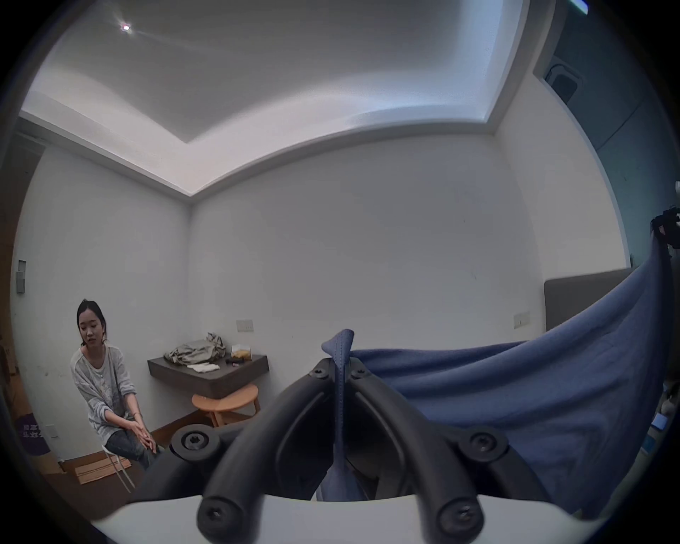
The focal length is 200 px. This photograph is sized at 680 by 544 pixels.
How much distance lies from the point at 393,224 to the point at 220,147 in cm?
182.4

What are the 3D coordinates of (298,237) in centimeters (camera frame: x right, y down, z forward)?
(-32.1, -27.0, 151.4)

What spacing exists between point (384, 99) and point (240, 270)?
6.459 feet

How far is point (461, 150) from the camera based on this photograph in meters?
1.291

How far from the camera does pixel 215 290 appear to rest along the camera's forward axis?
165.3 cm

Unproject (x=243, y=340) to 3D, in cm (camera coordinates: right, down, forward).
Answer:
(-83.1, 58.0, 154.6)

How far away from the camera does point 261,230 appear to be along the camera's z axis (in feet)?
5.238

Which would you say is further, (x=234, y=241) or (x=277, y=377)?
(x=234, y=241)

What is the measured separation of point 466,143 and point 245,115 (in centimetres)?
194.5

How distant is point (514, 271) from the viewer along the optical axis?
3.731 ft

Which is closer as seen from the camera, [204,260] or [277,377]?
[277,377]

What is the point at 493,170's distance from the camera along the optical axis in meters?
1.220

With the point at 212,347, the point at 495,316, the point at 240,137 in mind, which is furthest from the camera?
the point at 240,137

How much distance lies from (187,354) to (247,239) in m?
1.090

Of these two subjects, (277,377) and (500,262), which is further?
(277,377)

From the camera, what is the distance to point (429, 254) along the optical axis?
1.297 metres

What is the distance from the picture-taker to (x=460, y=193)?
4.189 ft

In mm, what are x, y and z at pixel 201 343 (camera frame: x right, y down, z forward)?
(-1214, 617, 1424)

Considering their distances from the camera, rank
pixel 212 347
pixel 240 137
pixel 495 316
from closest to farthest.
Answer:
pixel 495 316, pixel 212 347, pixel 240 137

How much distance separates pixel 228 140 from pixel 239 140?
0.116 m

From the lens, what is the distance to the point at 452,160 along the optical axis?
1305mm

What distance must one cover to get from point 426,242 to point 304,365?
49.94 inches

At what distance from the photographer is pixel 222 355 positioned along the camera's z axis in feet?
4.549
